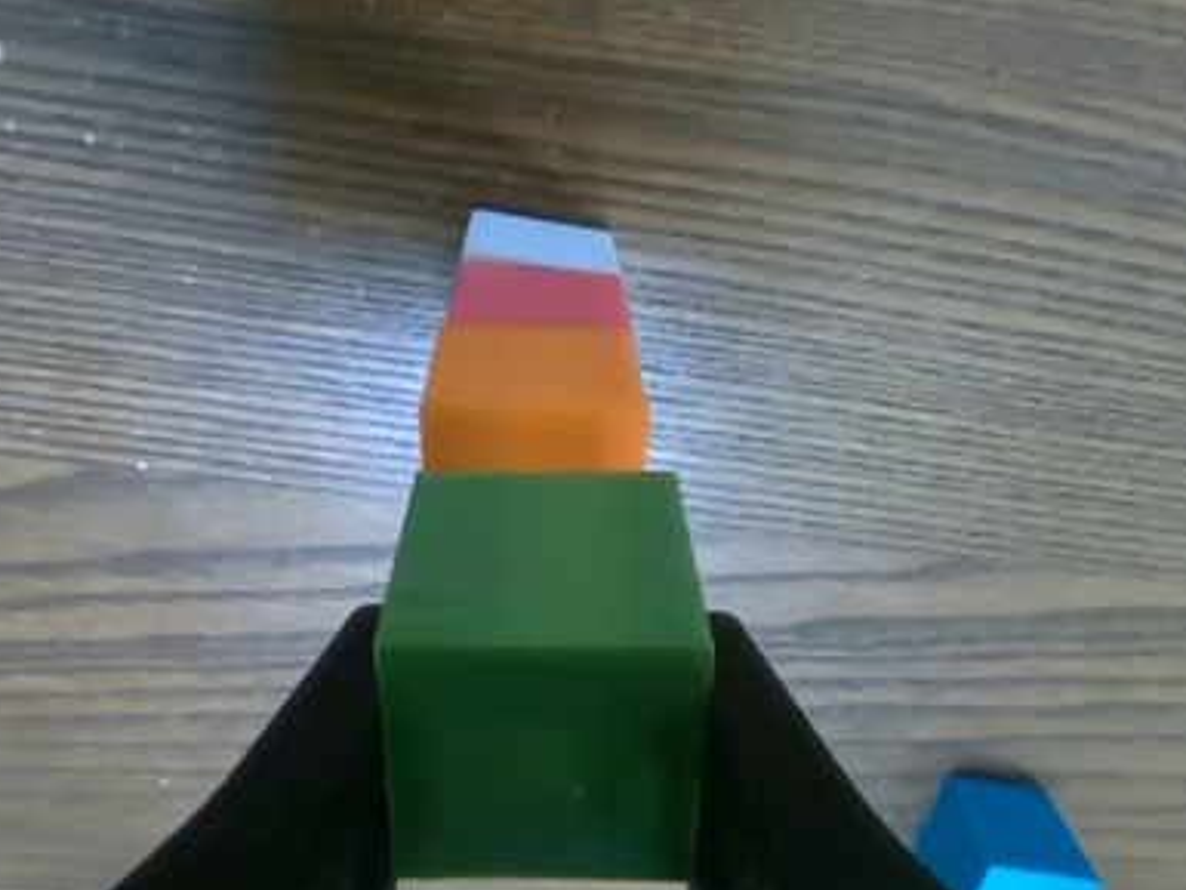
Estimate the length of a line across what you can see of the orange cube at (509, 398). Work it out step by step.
Real size ≈ 2.6 cm
Opposite edges: (423, 398), (645, 398)
Size in pixels = 645 - 423 = 222 px
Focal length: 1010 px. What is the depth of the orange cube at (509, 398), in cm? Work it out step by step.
Depth = focal length · real size / size in pixels = 1010 · 2.6 / 222 = 11.8 cm
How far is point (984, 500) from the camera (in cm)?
20.5
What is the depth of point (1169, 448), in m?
0.20
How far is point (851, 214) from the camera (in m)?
0.18
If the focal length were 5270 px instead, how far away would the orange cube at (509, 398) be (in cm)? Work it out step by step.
Depth = focal length · real size / size in pixels = 5270 · 2.6 / 222 = 61.7 cm
